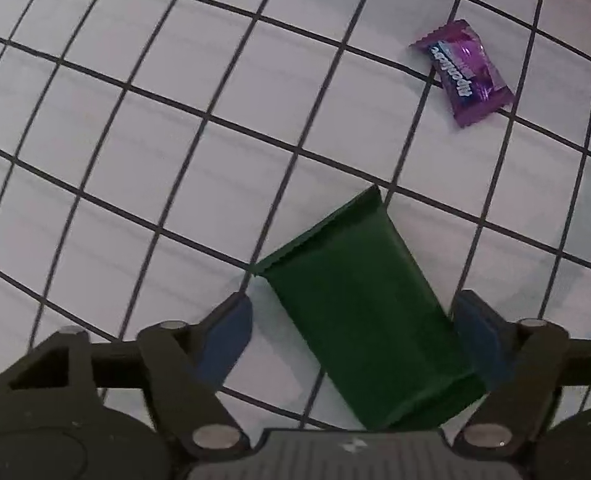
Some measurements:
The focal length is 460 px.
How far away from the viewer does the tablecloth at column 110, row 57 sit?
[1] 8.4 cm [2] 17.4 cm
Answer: [2]
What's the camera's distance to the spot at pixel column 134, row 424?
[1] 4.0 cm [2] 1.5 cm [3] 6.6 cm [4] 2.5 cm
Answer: [3]
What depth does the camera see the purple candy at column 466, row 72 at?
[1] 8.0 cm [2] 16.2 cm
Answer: [2]
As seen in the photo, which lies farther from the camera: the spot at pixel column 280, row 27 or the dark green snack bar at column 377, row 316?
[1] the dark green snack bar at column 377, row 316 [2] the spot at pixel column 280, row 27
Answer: [2]
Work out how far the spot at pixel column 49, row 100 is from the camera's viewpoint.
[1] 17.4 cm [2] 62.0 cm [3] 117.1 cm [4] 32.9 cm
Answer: [1]
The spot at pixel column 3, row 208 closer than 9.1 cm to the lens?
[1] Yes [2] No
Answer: [2]
